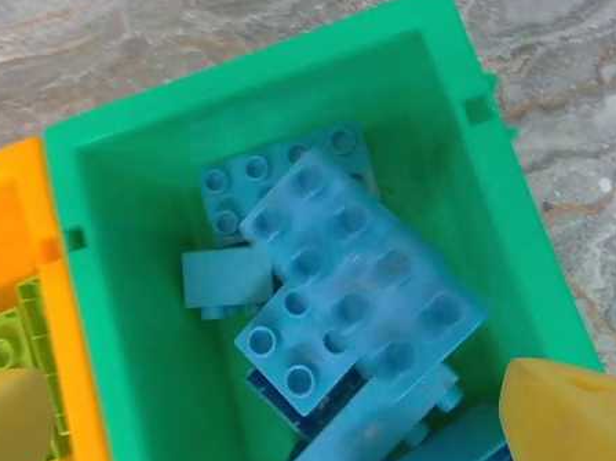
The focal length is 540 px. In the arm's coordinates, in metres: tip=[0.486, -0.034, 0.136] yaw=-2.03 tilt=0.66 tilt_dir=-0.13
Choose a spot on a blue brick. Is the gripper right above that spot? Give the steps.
Blue brick: at (387, 408)
Where the gripper would land: (331, 346)
Offset right in the image ≈ 0.015 m
Offset up in the image ≈ -0.019 m
Image right, in the arm's axes = (cos(yaw), sin(yaw)) = (cos(-2.03), sin(-2.03)) = (-0.443, -0.896)
Image up, in the arm's axes = (-sin(yaw), cos(yaw)) = (0.896, -0.443)
Move = offset right × image right + offset up × image up = 0.015 × (-0.443, -0.896) + (-0.019) × (0.896, -0.443) = (-0.024, -0.005) m
Goal = tip + move = (0.486, -0.034) + (-0.024, -0.005) = (0.462, -0.039) m
Distance to move = √((-0.024)² + (-0.005)²) = 0.025 m
Lined up (within 0.02 m)? 0.025 ≥ 0.02, so no
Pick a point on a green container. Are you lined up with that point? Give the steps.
Green container: at (199, 445)
Where the gripper would land: (331, 346)
Offset right in the image ≈ -0.044 m
Offset up in the image ≈ -0.031 m
Image right, in the arm's axes = (cos(yaw), sin(yaw)) = (cos(-2.03), sin(-2.03)) = (-0.443, -0.896)
Image up, in the arm's axes = (-sin(yaw), cos(yaw)) = (0.896, -0.443)
Move = offset right × image right + offset up × image up = -0.044 × (-0.443, -0.896) + (-0.031) × (0.896, -0.443) = (-0.008, 0.053) m
Goal = tip + move = (0.486, -0.034) + (-0.008, 0.053) = (0.478, 0.019) m
Distance to move = √((-0.008)² + 0.053²) = 0.054 m
Lined up (within 0.02 m)? 0.054 ≥ 0.02, so no
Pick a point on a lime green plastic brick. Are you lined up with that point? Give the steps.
Lime green plastic brick: at (26, 310)
Where the gripper would land: (331, 346)
Offset right in the image ≈ -0.131 m
Offset up in the image ≈ 0.010 m
Image right, in the arm's axes = (cos(yaw), sin(yaw)) = (cos(-2.03), sin(-2.03)) = (-0.443, -0.896)
Image up, in the arm's axes = (-sin(yaw), cos(yaw)) = (0.896, -0.443)
Move = offset right × image right + offset up × image up = -0.131 × (-0.443, -0.896) + 0.010 × (0.896, -0.443) = (0.067, 0.113) m
Goal = tip + move = (0.486, -0.034) + (0.067, 0.113) = (0.553, 0.079) m
Distance to move = √(0.067² + 0.113²) = 0.131 m
Lined up (within 0.02 m)? 0.131 ≥ 0.02, so no
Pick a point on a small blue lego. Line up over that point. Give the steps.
Small blue lego: at (229, 282)
Where the gripper would land: (331, 346)
Offset right in the image ≈ -0.035 m
Offset up in the image ≈ 0.019 m
Image right, in the arm's axes = (cos(yaw), sin(yaw)) = (cos(-2.03), sin(-2.03)) = (-0.443, -0.896)
Image up, in the arm's axes = (-sin(yaw), cos(yaw)) = (0.896, -0.443)
Move = offset right × image right + offset up × image up = -0.035 × (-0.443, -0.896) + 0.019 × (0.896, -0.443) = (0.033, 0.023) m
Goal = tip + move = (0.486, -0.034) + (0.033, 0.023) = (0.519, -0.011) m
Distance to move = √(0.033² + 0.023²) = 0.040 m
Lined up already (within 0.02 m)? 0.040 ≥ 0.02, so no
